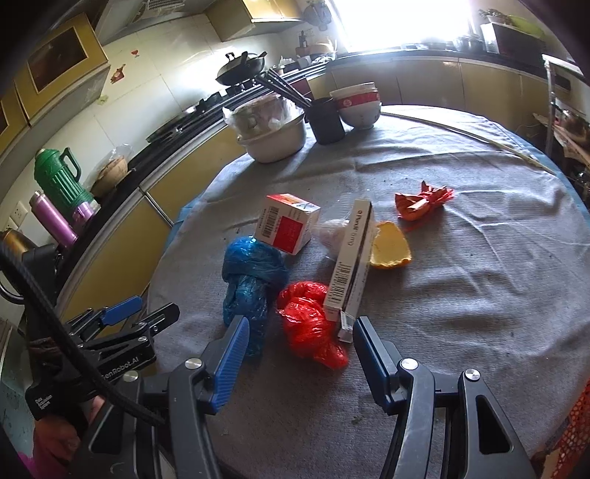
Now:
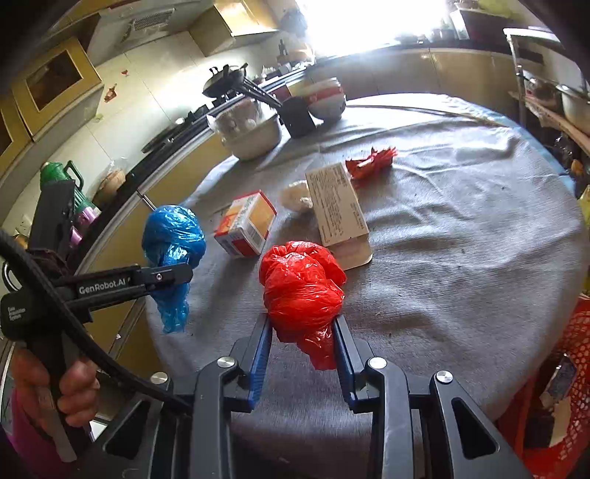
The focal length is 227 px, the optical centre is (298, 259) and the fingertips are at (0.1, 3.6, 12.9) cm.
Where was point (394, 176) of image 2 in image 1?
[447, 223]
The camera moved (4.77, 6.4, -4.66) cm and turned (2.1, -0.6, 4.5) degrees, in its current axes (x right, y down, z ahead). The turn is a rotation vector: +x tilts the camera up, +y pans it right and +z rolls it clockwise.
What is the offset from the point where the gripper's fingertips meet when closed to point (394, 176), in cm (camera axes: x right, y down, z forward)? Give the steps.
Match in image 1: (447, 223)
Lens distortion: too large to triangulate
Estimated depth ≈ 27.4 cm
Right of the camera ≈ 12.9 cm
Down from the camera ≈ -11.3 cm
Offset = (right, down, depth) - fingertips = (12.9, -11.3, 27.4) - (0.1, 3.6, 12.9) = (12.8, -14.9, 14.5) cm
Between the fingers? no
